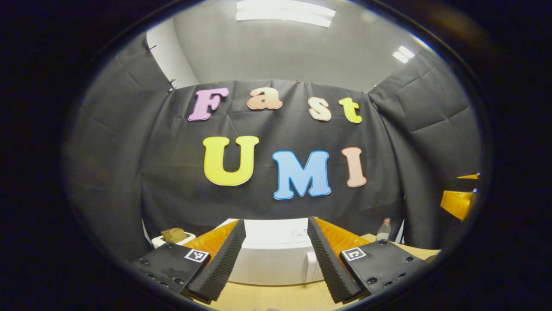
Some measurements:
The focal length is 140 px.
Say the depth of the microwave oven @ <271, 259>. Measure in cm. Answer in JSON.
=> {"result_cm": 30}
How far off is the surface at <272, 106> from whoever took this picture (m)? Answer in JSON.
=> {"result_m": 0.93}
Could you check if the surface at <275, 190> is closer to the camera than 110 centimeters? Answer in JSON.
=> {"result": true}
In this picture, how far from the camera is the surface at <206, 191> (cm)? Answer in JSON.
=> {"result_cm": 72}
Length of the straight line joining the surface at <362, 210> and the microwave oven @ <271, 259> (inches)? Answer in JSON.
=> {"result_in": 30}
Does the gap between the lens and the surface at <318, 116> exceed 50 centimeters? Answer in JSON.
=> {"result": true}
